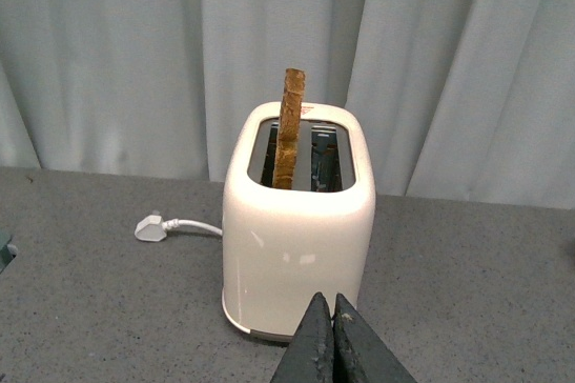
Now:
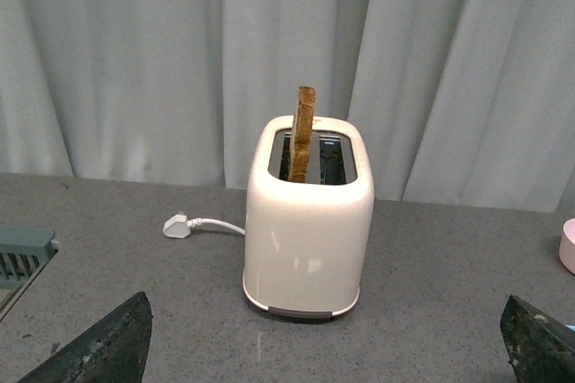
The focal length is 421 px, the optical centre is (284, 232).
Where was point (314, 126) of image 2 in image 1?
[306, 116]
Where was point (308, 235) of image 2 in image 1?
[296, 251]
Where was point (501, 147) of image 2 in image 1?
[519, 138]
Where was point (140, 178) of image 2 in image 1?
[114, 169]
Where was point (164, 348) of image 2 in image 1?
[127, 380]
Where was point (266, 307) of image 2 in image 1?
[248, 330]
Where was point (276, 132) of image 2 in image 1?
[261, 122]
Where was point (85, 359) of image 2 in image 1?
on the gripper
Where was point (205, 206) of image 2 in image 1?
[185, 203]
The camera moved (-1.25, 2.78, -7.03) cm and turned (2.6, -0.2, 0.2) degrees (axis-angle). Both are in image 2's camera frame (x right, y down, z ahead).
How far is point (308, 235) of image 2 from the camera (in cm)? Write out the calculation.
In image 1: (296, 251)
Lens distortion: small
Without the rotation = (296, 251) rotated by (-2.6, 0.2, -0.2) degrees = (298, 270)
Parallax in y = 270 − 235 = 35 px
Pixels from centre = 270 − 232 = 38 px
Depth = (focal length × move down − pixels from centre × move ahead) ÷ parallax = (421 × 2.78 − 38 × (-7.03)) ÷ 35 = (1170.38 − (-267.14)) ÷ 35 = 1437.52 ÷ 35 = 41.1 cm
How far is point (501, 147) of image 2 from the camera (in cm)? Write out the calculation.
In image 1: (519, 138)
Lens distortion: small
Without the rotation = (519, 138) rotated by (-2.6, 0.2, -0.2) degrees = (518, 157)
Parallax in x = 518 − 501 = 17 px
Pixels from centre = 518 − 284 = 234 px
Depth = (focal length × move right − pixels from centre × move ahead) ÷ parallax = (421 × (-1.25) − 234 × (-7.03)) ÷ 17 = (-526.25 − (-1645.02)) ÷ 17 = 1118.77 ÷ 17 = 65.8 cm
